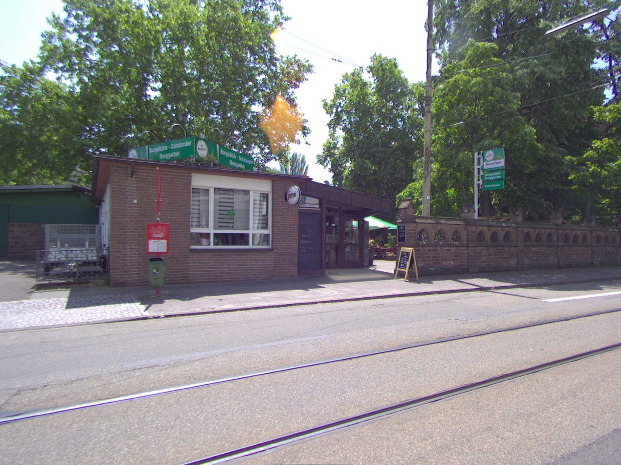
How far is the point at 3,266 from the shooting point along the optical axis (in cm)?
1417

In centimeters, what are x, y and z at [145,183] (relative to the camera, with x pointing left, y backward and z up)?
(467, -1085, 134)

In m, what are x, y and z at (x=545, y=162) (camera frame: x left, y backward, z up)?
(-13.16, -21.46, 3.78)

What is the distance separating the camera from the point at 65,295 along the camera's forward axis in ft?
29.7

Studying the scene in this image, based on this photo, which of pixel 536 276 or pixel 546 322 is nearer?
pixel 546 322

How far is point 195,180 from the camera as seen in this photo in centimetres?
1170

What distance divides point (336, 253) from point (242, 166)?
5789 mm

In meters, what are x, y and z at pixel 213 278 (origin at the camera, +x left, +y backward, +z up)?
(3.00, -11.83, -1.37)

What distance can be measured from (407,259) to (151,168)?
8.90 meters

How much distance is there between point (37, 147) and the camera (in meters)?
22.1

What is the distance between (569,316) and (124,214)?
10887mm

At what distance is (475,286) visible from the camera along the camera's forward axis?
40.9ft

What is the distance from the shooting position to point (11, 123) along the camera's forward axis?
20.8 m

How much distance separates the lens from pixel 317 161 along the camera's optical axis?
159 ft

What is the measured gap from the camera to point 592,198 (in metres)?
31.8

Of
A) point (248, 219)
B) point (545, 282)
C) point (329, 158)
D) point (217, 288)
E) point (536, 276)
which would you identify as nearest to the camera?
point (217, 288)

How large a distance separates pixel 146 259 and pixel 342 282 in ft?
18.3

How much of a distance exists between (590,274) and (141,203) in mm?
17866

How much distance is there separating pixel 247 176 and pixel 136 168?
3336 millimetres

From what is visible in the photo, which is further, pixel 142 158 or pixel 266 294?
pixel 142 158

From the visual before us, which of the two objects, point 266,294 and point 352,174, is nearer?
point 266,294

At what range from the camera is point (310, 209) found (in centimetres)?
1395

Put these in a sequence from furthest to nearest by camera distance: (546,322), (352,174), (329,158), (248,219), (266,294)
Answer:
(329,158)
(352,174)
(248,219)
(266,294)
(546,322)
